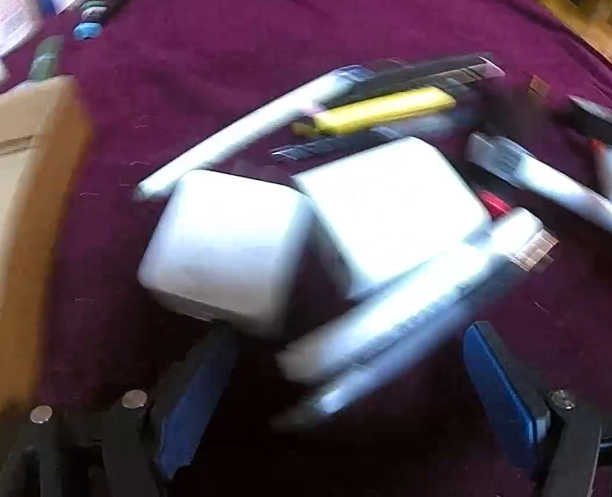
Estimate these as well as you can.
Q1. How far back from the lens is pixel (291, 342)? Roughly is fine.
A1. 126 mm

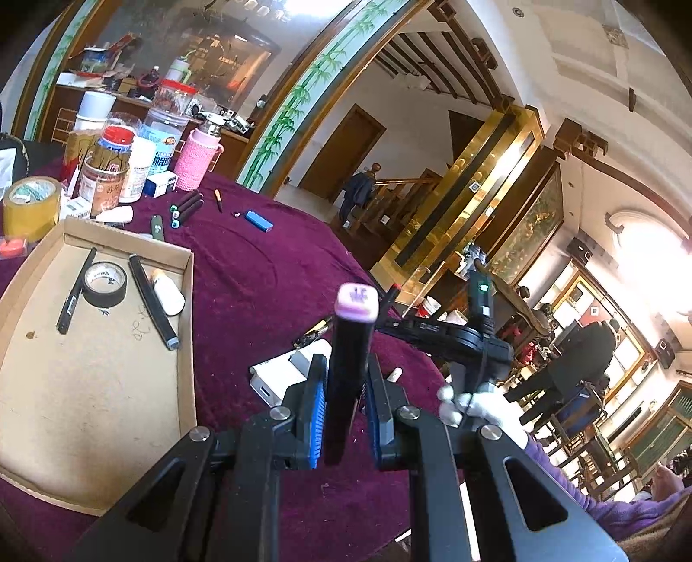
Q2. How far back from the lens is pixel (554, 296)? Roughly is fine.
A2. 3721 mm

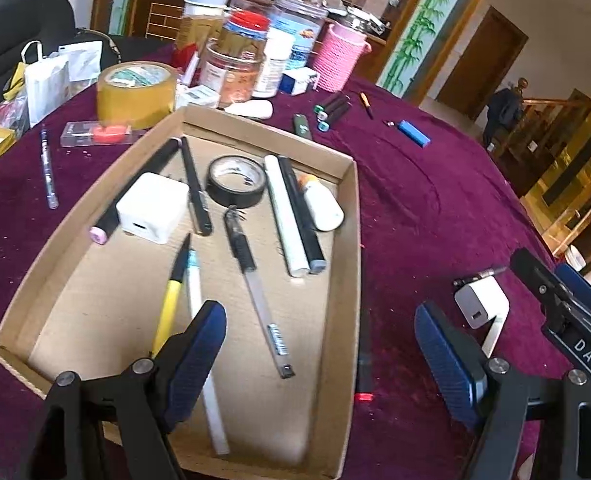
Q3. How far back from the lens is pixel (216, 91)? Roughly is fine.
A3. 337 mm

